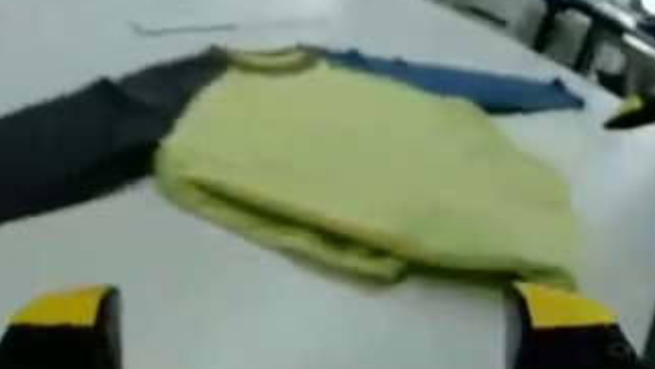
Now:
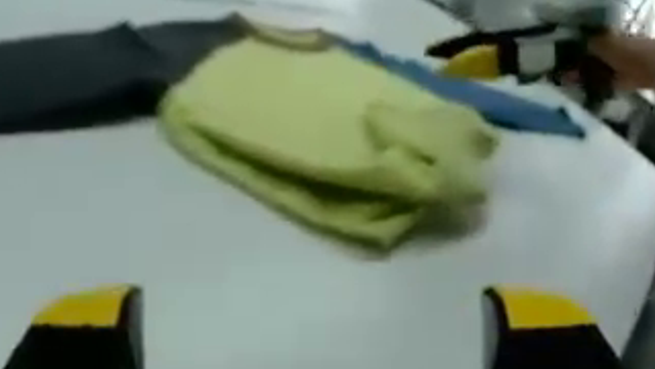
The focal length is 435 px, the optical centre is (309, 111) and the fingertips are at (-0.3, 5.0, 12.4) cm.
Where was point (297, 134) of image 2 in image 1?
[296, 168]
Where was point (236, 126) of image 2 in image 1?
[234, 171]
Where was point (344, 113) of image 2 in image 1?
[339, 135]
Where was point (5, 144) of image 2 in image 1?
[7, 232]
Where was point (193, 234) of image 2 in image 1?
[209, 294]
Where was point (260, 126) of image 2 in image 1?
[258, 166]
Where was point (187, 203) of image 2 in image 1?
[197, 263]
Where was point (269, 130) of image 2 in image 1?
[267, 169]
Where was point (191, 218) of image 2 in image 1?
[204, 277]
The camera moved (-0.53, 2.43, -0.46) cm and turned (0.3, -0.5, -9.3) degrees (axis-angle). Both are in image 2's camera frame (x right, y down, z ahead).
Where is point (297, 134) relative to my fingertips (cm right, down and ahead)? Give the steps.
In image 1: (296, 168)
Lens distortion: small
Corrected for the turn = (296, 168) rotated by (-0.3, 0.5, 9.3) degrees = (291, 168)
Shift in y = 168 - 134 = 34 px
Pixels from centre = 168 - 111 = 57 px
Depth = (focal length × move down - pixels from centre × move ahead) / shift = (435 × 2.43 - 57 × (-0.46)) / 34 = (1057.05 - (-26.22)) / 34 = 1083.27 / 34 = 31.9 cm
Right of the camera = (x - centre x) × depth / focal length = (297 - 309) × 31.9 / 435 = -0.9 cm
Down from the camera = (y - centre y) × depth / focal length = (134 - 111) × 31.9 / 435 = 1.7 cm
Offset = (right, down, depth) - fingertips = (-0.9, 1.7, 31.9) - (-0.3, 5.0, 12.4) = (-0.6, -3.3, 19.5) cm
Is that point where the fingertips would close? no
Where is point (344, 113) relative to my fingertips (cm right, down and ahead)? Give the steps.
In image 1: (339, 135)
Lens distortion: small
Corrected for the turn = (339, 135) rotated by (-0.3, 0.5, 9.3) degrees = (338, 142)
Shift in y = 142 - 113 = 29 px
Pixels from centre = 142 - 111 = 31 px
Depth = (focal length × move down - pixels from centre × move ahead) / shift = (435 × 2.43 - 31 × (-0.46)) / 29 = (1057.05 - (-14.26)) / 29 = 1071.31 / 29 = 36.9 cm
Right of the camera = (x - centre x) × depth / focal length = (344 - 309) × 36.9 / 435 = 3.0 cm
Down from the camera = (y - centre y) × depth / focal length = (113 - 111) × 36.9 / 435 = 0.2 cm
Offset = (right, down, depth) - fingertips = (3.0, 0.2, 36.9) - (-0.3, 5.0, 12.4) = (3.3, -4.8, 24.5) cm
Is that point where the fingertips would close? no
